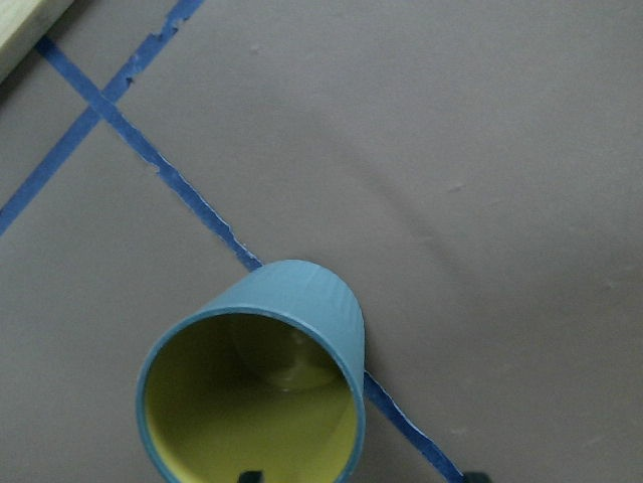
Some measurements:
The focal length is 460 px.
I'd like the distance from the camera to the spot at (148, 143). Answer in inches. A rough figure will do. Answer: About 10 inches
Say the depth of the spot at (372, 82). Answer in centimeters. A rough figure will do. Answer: About 24 centimeters
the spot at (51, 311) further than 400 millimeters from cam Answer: No
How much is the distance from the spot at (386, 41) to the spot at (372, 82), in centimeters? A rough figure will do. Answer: About 2 centimeters
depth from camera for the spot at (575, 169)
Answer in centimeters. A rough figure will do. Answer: About 23 centimeters
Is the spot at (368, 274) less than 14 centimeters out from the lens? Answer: No
